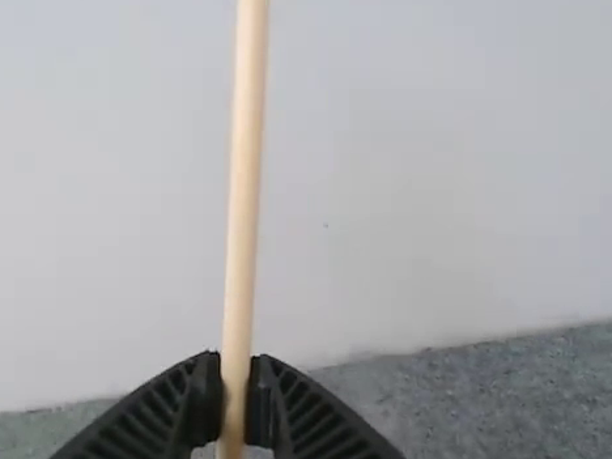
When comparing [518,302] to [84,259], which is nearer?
[84,259]

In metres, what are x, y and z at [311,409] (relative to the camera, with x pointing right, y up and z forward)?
(0.001, -0.032, 0.103)

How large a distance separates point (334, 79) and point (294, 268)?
0.149 m

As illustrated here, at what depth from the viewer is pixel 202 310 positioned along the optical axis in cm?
45.6

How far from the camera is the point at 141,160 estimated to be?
1.218 ft

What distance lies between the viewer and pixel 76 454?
0.287 ft

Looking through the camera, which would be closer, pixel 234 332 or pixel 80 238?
pixel 234 332

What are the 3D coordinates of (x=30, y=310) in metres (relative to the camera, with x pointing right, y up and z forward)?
(-0.207, -0.061, 0.434)

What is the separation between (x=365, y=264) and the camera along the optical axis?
44.9 centimetres

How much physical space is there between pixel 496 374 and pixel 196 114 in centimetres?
31.0

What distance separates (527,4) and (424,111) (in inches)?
3.13

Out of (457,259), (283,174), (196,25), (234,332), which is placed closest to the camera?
(234,332)

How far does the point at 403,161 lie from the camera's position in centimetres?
39.8

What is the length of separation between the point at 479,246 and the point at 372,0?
207 mm

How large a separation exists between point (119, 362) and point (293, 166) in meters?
0.230

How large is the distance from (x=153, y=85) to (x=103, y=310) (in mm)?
189

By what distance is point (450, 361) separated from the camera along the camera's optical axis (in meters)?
0.490

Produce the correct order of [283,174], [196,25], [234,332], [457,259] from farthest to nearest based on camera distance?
[457,259] → [283,174] → [196,25] → [234,332]

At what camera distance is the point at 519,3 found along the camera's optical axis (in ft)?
1.127

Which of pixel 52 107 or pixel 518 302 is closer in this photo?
pixel 52 107

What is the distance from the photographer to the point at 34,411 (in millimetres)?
480

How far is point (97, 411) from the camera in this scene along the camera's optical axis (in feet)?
1.557

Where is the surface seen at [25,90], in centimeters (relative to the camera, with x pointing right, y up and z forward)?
(-16.0, 7.9, 33.4)
